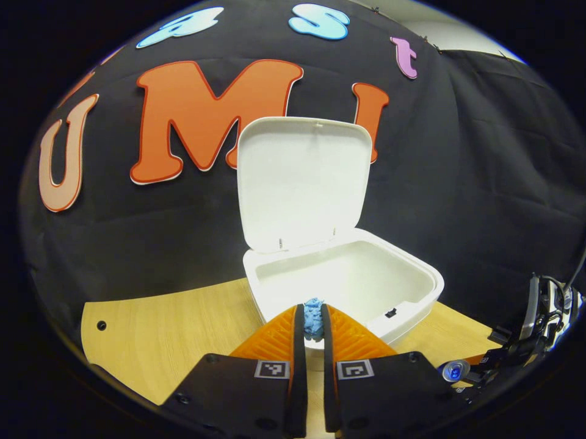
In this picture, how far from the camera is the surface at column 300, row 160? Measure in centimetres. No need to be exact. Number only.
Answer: 23
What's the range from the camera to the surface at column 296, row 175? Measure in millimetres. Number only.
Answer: 237
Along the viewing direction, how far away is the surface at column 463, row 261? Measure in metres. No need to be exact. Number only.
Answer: 0.47
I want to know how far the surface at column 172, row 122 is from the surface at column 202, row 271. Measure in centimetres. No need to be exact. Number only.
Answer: 42
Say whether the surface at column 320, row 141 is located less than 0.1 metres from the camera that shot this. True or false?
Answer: False
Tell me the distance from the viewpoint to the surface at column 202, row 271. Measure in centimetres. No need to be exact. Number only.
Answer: 48
